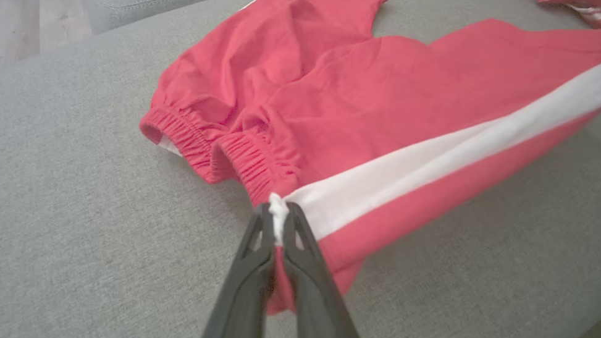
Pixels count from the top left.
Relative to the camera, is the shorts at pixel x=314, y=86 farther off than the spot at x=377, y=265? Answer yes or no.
Yes

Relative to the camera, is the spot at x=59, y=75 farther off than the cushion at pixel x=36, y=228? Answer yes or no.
Yes

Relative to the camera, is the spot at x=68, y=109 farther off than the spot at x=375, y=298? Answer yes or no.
Yes

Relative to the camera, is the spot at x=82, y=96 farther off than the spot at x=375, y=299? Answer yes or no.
Yes

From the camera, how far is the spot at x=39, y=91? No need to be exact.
About 29 centimetres.

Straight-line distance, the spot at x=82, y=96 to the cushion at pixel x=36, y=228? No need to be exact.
Best guess: 14 centimetres.

